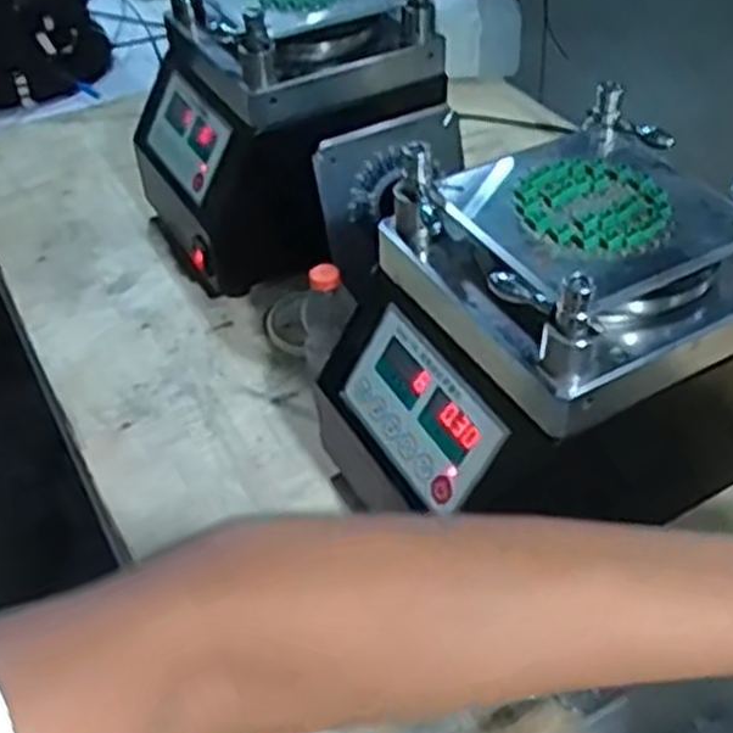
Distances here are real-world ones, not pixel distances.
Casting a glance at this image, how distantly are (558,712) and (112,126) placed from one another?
100.0cm

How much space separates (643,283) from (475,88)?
844 millimetres

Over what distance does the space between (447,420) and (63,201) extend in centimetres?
72.6

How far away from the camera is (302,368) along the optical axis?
0.903 metres

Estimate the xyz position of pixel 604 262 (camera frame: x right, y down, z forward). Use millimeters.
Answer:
(151, -66, 578)

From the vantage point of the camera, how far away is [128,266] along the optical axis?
41.82 inches

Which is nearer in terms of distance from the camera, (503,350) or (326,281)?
(503,350)

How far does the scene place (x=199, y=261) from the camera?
0.971 m

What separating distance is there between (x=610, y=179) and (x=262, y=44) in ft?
1.200

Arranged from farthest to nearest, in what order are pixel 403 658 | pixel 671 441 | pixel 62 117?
1. pixel 62 117
2. pixel 671 441
3. pixel 403 658

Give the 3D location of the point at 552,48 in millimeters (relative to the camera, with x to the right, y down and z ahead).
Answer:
(445, -762, 2173)

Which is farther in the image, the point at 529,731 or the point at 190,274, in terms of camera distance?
the point at 190,274

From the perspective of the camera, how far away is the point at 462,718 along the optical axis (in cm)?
64.7

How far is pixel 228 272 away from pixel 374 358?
13.01 inches

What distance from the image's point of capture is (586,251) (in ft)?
1.927

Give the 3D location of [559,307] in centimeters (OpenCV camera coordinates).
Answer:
(11.2, -3.4, 53.0)

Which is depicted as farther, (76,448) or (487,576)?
(76,448)

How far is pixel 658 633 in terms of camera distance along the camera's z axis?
0.323 meters

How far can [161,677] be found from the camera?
0.293m

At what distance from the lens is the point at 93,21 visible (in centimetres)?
143.9

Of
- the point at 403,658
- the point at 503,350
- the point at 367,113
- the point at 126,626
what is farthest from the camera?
the point at 367,113

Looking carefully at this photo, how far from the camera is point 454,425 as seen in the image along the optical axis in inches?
24.99
